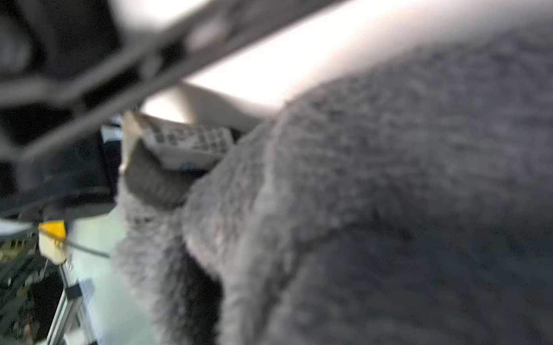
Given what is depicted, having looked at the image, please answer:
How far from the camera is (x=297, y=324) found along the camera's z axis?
4.4 cm

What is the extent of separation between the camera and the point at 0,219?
213mm

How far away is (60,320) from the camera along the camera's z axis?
0.647 m

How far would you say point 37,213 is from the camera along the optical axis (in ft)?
0.732

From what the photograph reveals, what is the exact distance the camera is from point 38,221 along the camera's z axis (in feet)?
0.759

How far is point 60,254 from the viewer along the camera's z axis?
0.646m

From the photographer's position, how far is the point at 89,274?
569mm

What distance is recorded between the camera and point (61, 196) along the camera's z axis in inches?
8.65

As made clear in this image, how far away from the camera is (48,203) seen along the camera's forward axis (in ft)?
0.720
